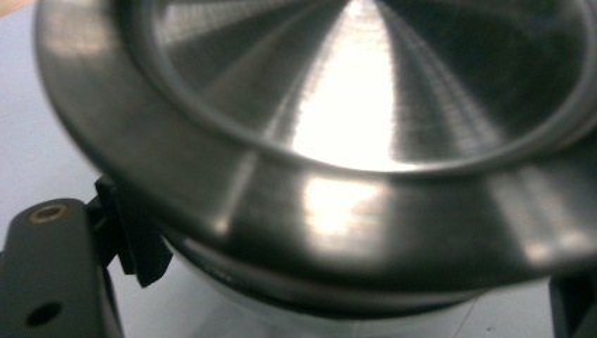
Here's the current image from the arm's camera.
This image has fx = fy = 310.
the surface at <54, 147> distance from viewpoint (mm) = 145
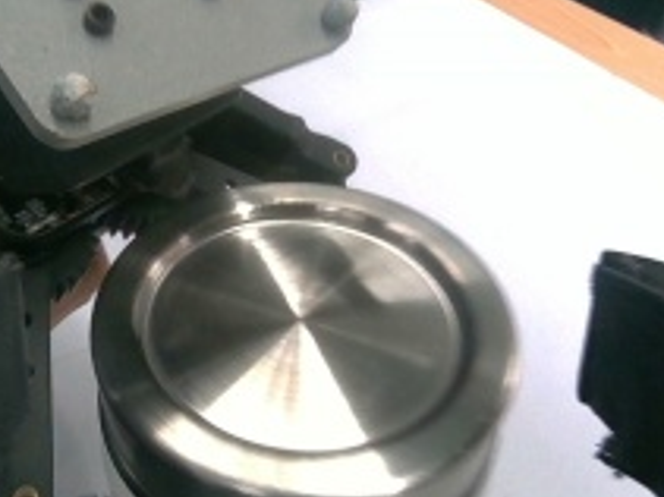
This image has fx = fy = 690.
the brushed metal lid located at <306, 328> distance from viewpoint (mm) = 117
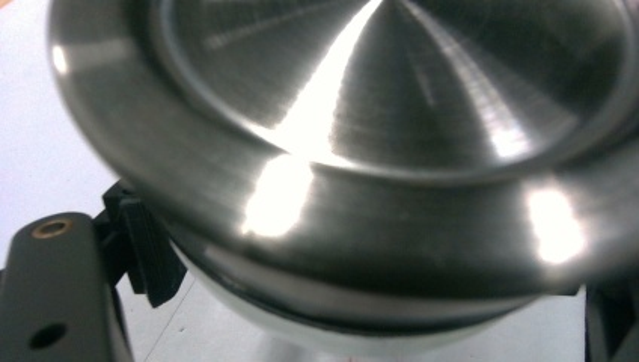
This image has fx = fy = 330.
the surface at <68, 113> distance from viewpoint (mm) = 237
